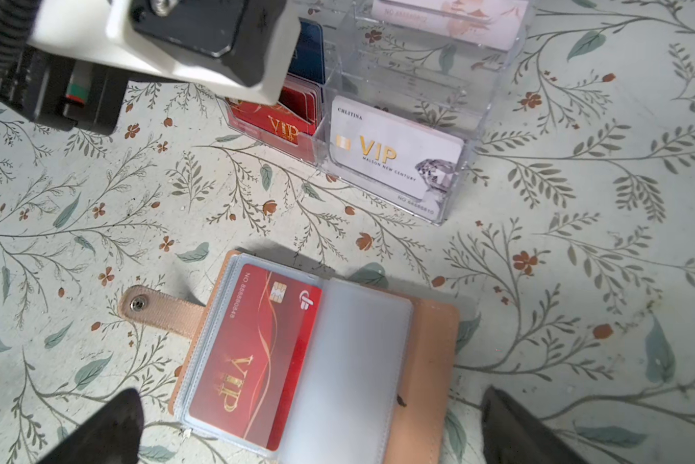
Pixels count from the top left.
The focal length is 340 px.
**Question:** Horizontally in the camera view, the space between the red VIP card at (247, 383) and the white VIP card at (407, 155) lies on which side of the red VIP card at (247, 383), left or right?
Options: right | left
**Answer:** right

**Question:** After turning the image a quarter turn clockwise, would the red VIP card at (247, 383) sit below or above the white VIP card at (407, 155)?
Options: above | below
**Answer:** above

